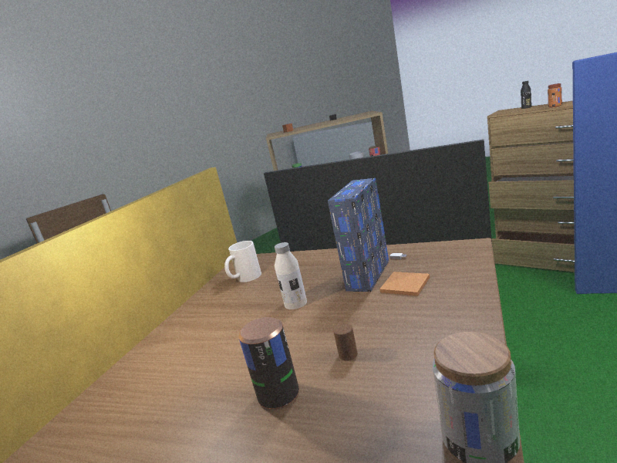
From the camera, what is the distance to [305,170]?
4.879ft

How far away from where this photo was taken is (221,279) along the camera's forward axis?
1.143 meters

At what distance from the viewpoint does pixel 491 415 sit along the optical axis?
0.436 m

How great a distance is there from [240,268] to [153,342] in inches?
11.06

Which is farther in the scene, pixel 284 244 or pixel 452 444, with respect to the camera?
pixel 284 244

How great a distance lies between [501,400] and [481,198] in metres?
0.999

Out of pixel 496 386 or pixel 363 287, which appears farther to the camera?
pixel 363 287

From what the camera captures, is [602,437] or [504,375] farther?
[602,437]

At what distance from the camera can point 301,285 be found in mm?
896

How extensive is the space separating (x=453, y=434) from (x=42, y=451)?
604mm

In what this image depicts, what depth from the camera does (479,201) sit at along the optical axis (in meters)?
1.331

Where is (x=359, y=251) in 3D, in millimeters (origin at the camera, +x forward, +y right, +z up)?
(874, 107, -41)

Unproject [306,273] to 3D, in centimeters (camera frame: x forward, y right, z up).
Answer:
(106.3, -0.5, -10.7)

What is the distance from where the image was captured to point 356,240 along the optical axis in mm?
867

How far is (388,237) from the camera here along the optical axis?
147.7cm

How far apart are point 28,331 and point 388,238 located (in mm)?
1093

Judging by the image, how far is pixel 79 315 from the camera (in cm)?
77.7
